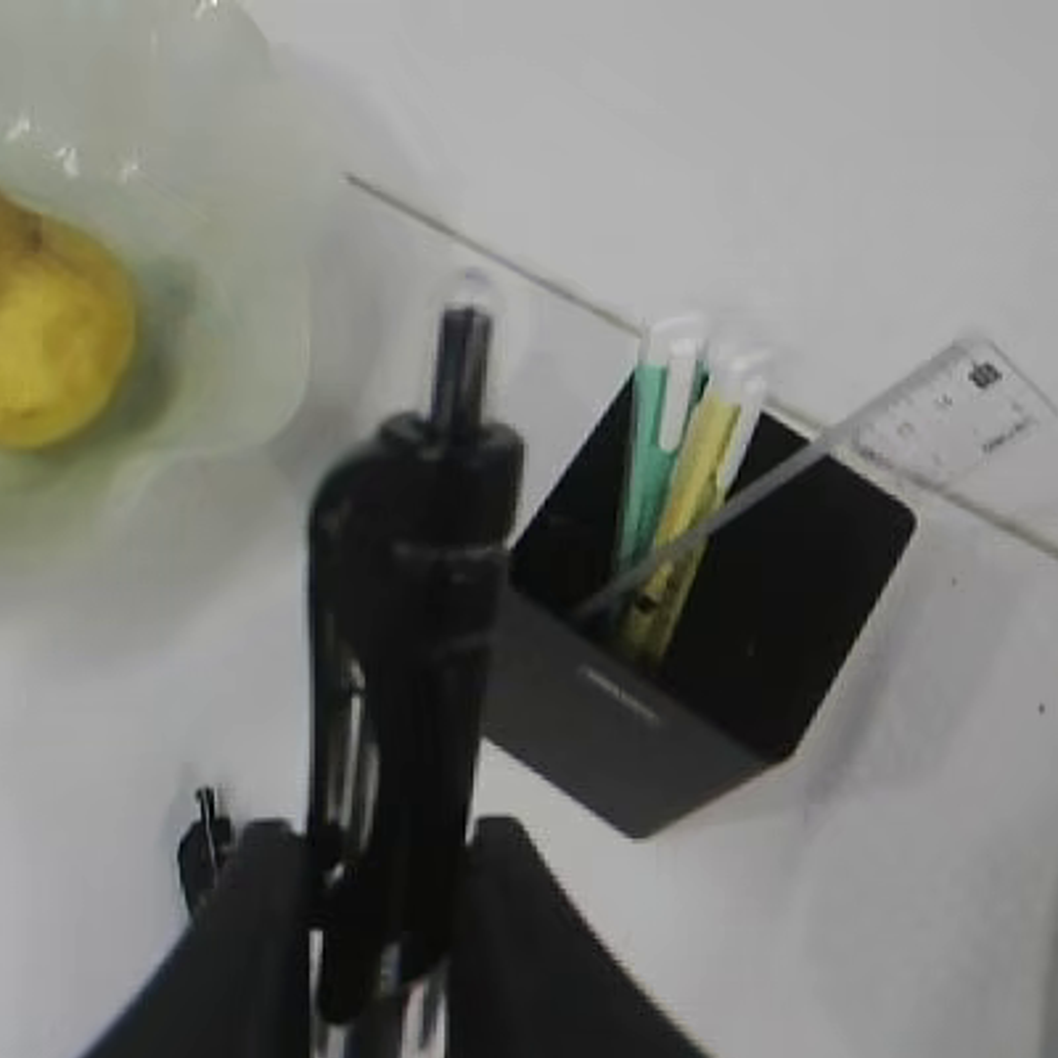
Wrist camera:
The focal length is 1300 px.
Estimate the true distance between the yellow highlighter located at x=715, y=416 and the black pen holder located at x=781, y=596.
~4.6cm
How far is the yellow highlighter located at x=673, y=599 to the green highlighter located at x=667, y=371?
~6.6cm
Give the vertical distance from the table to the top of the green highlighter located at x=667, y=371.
~11.7cm
